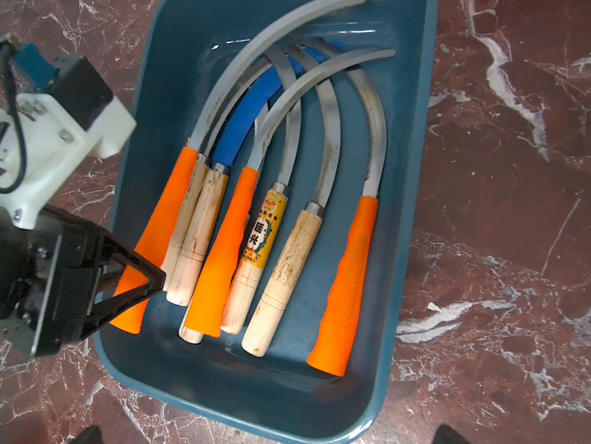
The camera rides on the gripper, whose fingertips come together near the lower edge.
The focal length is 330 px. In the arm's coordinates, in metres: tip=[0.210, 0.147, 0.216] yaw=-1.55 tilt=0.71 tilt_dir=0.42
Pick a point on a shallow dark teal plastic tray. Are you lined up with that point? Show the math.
Shallow dark teal plastic tray: pixel (268, 395)
Spot straight below the gripper: (338, 365)
Gap right in the image ≈ -0.060 m
Gap up in the image ≈ -0.025 m
Image right, in the arm's axes = (cos(yaw), sin(yaw)) = (cos(-1.55), sin(-1.55)) = (0.021, -1.000)
Image up, in the arm's axes = (-sin(yaw), cos(yaw)) = (1.000, 0.021)
Move = gap right × image right + gap up × image up = -0.060 × (0.021, -1.000) + (-0.025) × (1.000, 0.021) = (-0.026, 0.059) m
Goal = tip + move = (0.210, 0.147) + (-0.026, 0.059) = (0.184, 0.206) m
Length of the move = √((-0.026)² + 0.059²) = 0.064 m
Lined up (within 0.02 m)? 0.064 ≥ 0.02, so no
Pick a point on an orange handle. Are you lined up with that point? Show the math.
Orange handle: pixel (329, 356)
Spot straight below the gripper: (338, 365)
Gap right in the image ≈ -0.008 m
Gap up in the image ≈ 0.007 m
Image right, in the arm's axes = (cos(yaw), sin(yaw)) = (cos(-1.55), sin(-1.55)) = (0.021, -1.000)
Image up, in the arm's axes = (-sin(yaw), cos(yaw)) = (1.000, 0.021)
Move = gap right × image right + gap up × image up = -0.008 × (0.021, -1.000) + 0.007 × (1.000, 0.021) = (0.007, 0.008) m
Goal = tip + move = (0.210, 0.147) + (0.007, 0.008) = (0.217, 0.155) m
Length of the move = √(0.007² + 0.008²) = 0.011 m
Lined up (within 0.02 m)? 0.011 < 0.02, so yes
